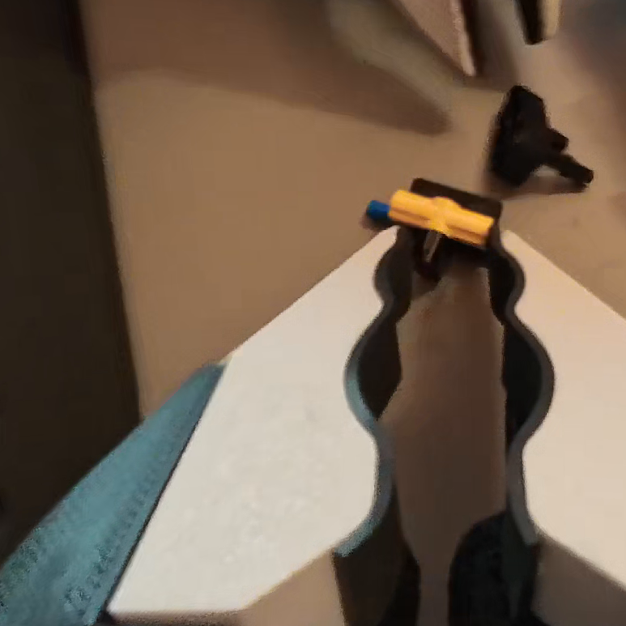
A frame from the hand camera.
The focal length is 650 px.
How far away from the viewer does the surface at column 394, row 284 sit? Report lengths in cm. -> 12.0 centimeters
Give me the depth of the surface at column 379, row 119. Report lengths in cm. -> 17.4 centimeters
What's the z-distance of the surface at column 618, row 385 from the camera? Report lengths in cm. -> 8.3 centimeters
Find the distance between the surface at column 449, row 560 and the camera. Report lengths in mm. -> 143 millimeters
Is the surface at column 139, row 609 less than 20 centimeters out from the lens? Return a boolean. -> true
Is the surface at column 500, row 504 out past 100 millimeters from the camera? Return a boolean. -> true
